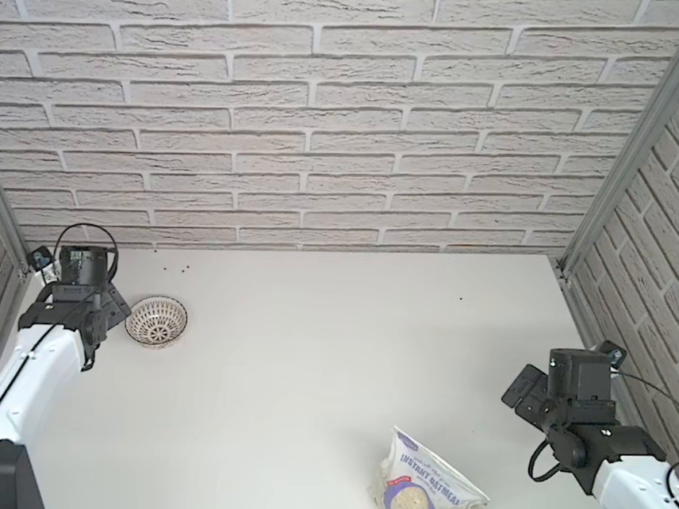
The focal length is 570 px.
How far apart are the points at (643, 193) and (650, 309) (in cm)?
21.1
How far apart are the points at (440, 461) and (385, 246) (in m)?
0.620
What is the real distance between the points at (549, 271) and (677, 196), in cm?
30.5
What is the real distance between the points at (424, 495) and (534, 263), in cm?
69.1
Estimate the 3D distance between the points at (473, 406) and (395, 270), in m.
0.334
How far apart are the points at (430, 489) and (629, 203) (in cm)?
71.2
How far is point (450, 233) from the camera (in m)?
1.212
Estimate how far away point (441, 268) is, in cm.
123.9
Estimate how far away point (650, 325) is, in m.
1.007
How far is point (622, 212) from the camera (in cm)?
110.2
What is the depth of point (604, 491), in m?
0.570
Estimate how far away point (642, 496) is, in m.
0.527
